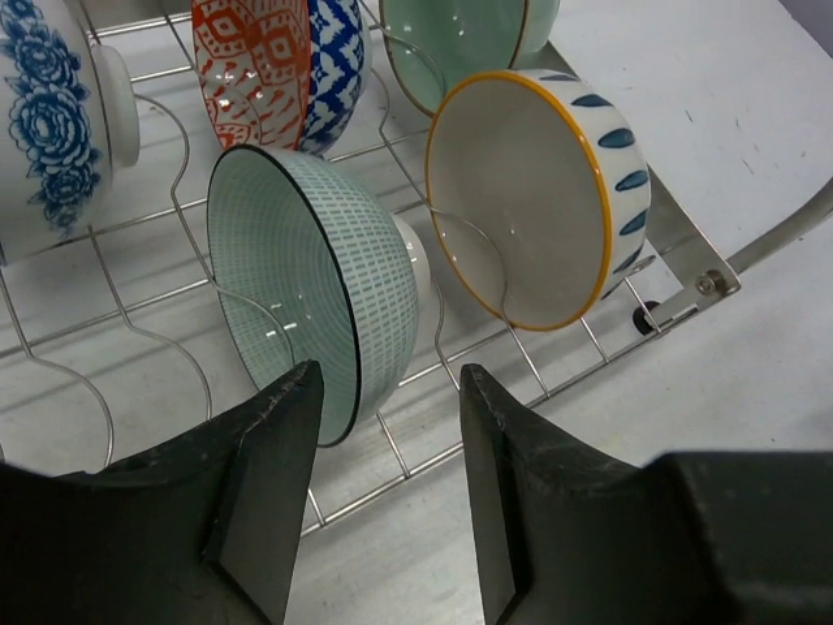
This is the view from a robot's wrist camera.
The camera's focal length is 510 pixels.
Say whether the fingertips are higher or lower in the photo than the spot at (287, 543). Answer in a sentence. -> The fingertips are higher in the photo.
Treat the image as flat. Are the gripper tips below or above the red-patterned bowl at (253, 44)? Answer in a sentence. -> In the image, the gripper tips are below the red-patterned bowl at (253, 44).
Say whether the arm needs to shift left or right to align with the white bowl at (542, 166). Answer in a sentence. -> The lateral correction needed for the white bowl at (542, 166) is to the right.
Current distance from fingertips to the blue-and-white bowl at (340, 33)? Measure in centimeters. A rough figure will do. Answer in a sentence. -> The distance separating the blue-and-white bowl at (340, 33) from the fingertips is 14 centimeters.
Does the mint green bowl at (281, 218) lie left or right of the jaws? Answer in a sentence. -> To reach the mint green bowl at (281, 218), the hand has to go left.
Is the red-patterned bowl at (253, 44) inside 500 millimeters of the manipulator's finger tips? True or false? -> True
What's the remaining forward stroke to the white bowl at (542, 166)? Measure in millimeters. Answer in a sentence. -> The forward distance from the fingertips along the approach axis to the white bowl at (542, 166) is 87 millimeters.
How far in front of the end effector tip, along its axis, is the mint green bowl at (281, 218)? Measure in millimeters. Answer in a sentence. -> The forward distance from the fingertips along the approach axis to the mint green bowl at (281, 218) is 78 millimeters.
